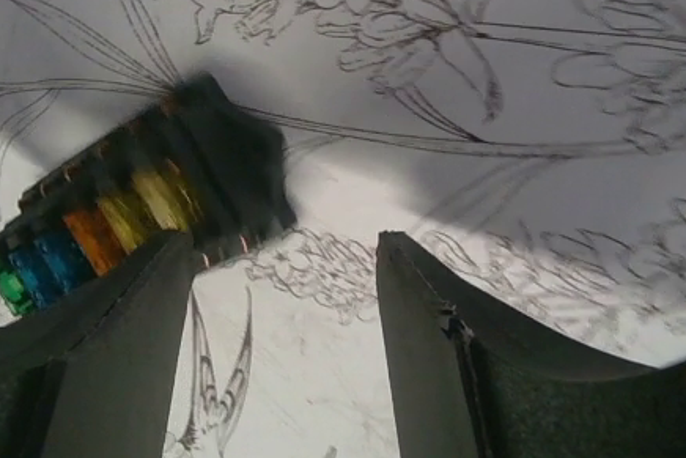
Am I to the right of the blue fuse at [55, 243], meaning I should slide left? Yes
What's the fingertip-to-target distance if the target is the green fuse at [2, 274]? 3.7in
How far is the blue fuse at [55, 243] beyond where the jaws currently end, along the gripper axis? 0.6in
